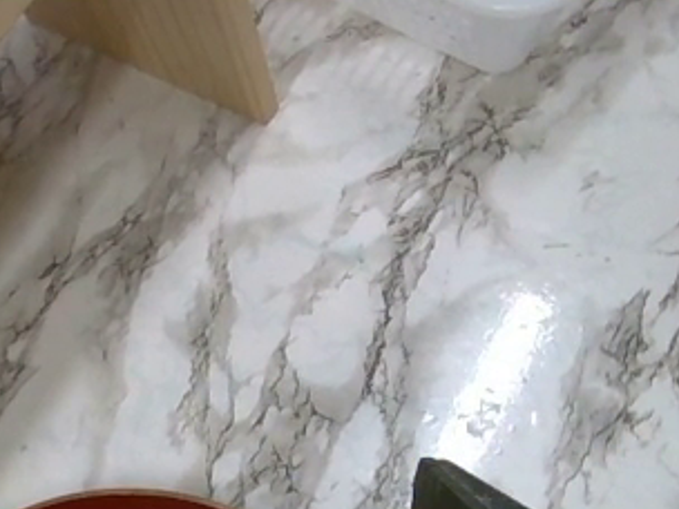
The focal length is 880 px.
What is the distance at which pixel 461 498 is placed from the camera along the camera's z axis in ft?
0.414

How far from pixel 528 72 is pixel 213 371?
245 mm

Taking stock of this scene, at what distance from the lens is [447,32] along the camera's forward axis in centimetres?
50.1

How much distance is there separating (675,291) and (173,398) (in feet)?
0.852

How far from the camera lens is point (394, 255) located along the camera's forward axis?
487 mm

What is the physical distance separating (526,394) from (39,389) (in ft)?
0.859

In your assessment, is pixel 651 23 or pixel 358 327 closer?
pixel 358 327

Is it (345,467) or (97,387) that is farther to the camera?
(97,387)

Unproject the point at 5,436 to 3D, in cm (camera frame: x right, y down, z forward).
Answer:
(-18.7, 10.1, 46.2)

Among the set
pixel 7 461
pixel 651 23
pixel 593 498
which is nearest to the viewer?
pixel 593 498

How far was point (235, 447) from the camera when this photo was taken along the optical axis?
447 mm

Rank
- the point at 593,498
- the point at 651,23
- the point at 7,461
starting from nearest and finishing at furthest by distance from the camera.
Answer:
the point at 593,498 → the point at 7,461 → the point at 651,23

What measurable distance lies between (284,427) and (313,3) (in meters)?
0.273

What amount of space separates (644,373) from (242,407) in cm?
19.8

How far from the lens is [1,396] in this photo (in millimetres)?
473

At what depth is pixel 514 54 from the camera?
19.66 inches

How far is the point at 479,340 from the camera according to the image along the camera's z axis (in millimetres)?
460

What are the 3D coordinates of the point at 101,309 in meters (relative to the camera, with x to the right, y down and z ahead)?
(-0.137, 0.031, 0.491)

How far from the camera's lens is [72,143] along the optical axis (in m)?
0.546

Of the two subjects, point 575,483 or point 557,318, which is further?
point 557,318

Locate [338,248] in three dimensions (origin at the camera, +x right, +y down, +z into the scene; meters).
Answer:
(-0.002, -0.002, 0.492)

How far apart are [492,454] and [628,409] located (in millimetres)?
67

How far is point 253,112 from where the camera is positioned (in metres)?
0.527
